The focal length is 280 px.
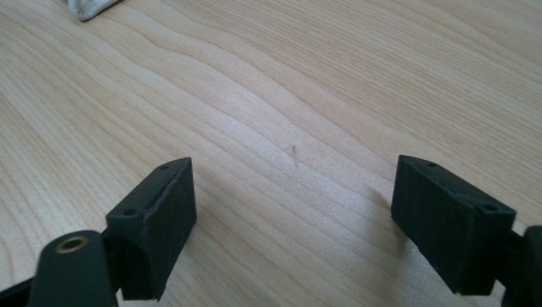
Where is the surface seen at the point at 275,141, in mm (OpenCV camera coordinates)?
(2, -5, 123)

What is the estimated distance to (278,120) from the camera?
0.13 m

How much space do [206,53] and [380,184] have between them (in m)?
0.11

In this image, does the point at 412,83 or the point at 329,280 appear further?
the point at 412,83

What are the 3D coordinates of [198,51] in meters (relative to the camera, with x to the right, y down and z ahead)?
(-0.039, -0.055, 0.150)

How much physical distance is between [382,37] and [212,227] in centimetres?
13.8

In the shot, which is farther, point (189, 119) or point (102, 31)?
point (102, 31)

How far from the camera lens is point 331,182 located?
114 millimetres

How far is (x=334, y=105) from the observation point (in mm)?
133

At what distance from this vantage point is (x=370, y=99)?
13.6 centimetres

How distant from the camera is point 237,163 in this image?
0.12m

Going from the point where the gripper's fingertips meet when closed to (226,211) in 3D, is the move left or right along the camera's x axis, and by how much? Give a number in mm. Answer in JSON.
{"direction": "left", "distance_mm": 26}

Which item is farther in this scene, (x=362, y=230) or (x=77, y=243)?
(x=362, y=230)

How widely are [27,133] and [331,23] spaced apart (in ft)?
0.54

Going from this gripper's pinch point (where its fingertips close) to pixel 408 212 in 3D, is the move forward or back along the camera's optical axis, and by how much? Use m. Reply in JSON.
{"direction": "back", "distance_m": 0.031}

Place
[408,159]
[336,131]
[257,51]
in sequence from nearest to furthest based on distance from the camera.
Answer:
[408,159], [336,131], [257,51]

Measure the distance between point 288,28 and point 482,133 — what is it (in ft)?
0.37

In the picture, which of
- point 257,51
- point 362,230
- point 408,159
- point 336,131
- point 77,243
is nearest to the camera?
point 77,243

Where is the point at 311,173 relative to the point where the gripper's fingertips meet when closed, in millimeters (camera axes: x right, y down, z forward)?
(8, 2, 3)

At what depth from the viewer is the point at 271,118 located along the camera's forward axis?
129 mm

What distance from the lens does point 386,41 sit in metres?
0.16

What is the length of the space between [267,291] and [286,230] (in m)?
0.02

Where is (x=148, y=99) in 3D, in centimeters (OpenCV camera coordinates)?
(-5.9, -2.6, 13.3)

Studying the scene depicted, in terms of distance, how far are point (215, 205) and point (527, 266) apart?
0.09 metres

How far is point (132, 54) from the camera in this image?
0.15 metres

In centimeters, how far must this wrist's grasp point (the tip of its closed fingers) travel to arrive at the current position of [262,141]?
2.0

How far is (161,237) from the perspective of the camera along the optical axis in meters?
0.07
